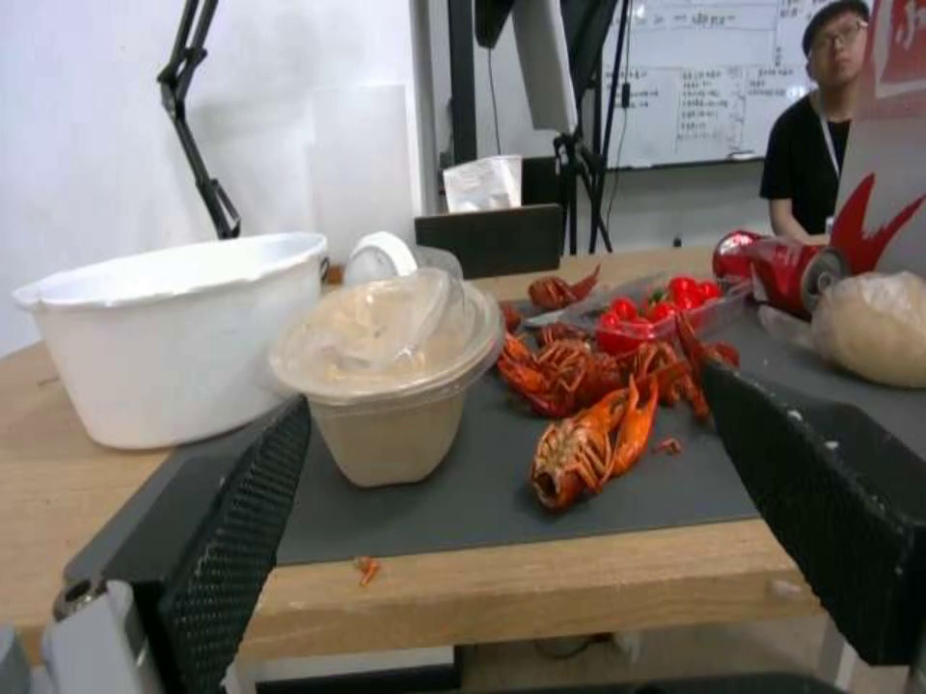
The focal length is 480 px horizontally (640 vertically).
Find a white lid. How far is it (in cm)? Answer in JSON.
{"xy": [381, 256], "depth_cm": 44.8}
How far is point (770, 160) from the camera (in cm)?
185.8
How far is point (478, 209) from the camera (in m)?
0.754
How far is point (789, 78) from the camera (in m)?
2.308
